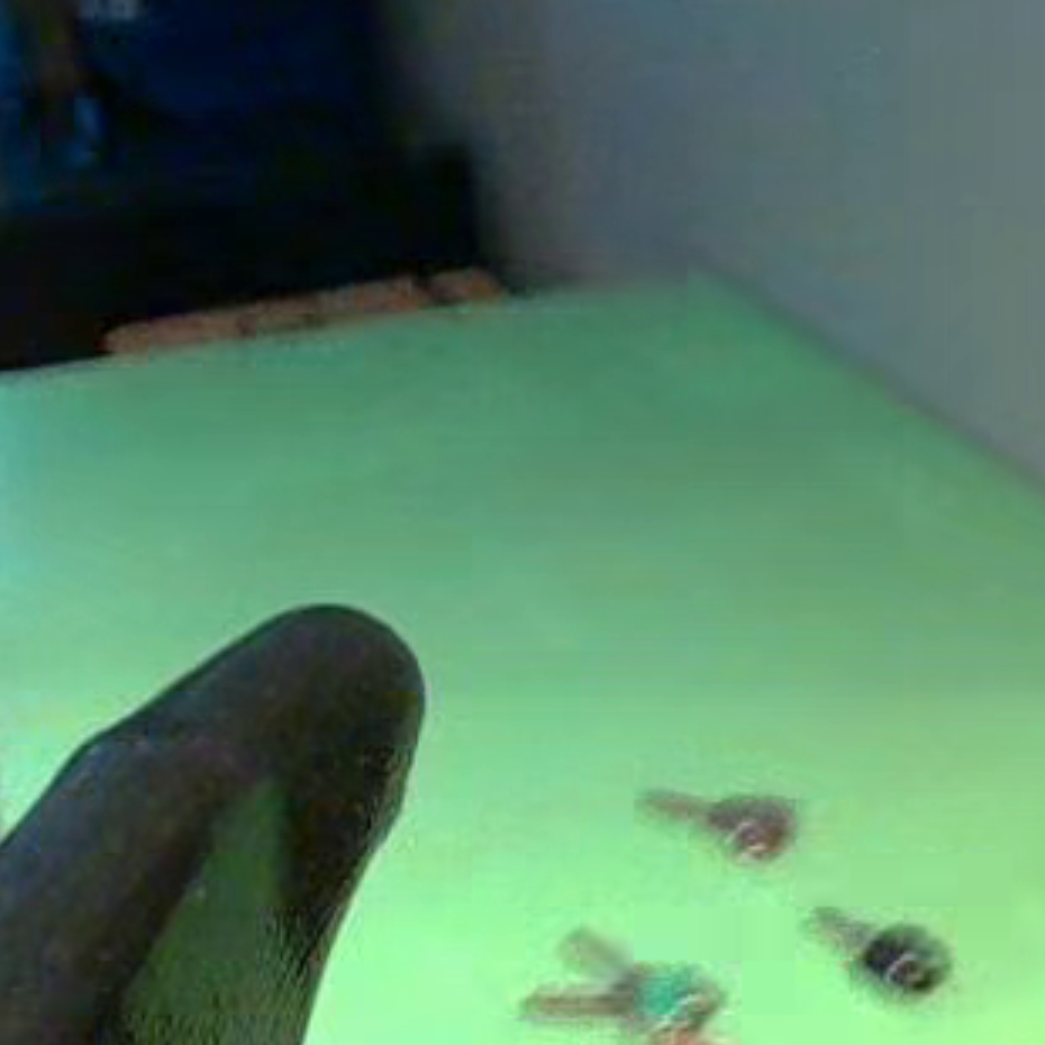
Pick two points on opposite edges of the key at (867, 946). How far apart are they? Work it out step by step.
Physical size: about 3.8 cm
Edge pixels: (821, 931), (946, 973)
Size in pixels = sqrt((946 - 821)^2 + (973 - 931)^2) = 132 px
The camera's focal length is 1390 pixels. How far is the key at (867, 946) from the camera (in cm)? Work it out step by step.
Depth = focal length * physical size / size in pixels = 1390 * 3.8 / 132 = 40.0 cm
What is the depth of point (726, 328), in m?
0.83
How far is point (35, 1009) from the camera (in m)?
0.06
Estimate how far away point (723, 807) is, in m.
0.46
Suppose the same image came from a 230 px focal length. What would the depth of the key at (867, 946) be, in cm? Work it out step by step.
Depth = focal length * physical size / size in pixels = 230 * 3.8 / 132 = 6.6 cm
